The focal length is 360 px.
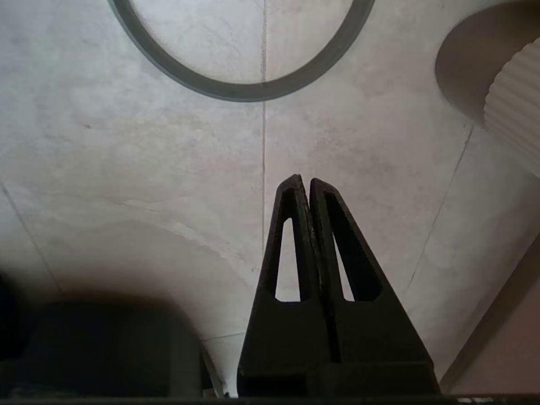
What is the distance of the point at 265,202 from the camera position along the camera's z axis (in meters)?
0.515

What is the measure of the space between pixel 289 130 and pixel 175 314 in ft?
1.268

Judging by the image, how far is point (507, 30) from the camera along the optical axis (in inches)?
14.12

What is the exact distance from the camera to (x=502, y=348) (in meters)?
0.851

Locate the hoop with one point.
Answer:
[244, 91]

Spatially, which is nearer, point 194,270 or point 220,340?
point 194,270

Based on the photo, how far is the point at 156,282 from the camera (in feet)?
1.878

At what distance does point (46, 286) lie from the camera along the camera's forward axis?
530mm

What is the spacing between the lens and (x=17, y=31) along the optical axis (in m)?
0.330

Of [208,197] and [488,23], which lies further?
[208,197]

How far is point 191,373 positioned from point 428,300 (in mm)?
518

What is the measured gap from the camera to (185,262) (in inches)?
21.90

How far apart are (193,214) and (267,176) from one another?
115 mm

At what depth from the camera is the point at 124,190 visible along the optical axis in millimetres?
455

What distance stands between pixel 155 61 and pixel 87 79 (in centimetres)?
7.5

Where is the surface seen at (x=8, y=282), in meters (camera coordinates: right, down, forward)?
(-0.365, 0.112, 0.508)

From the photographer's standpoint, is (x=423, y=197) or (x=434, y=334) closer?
(x=423, y=197)

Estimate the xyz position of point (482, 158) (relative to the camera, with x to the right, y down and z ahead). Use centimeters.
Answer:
(33.3, -6.9, 55.5)
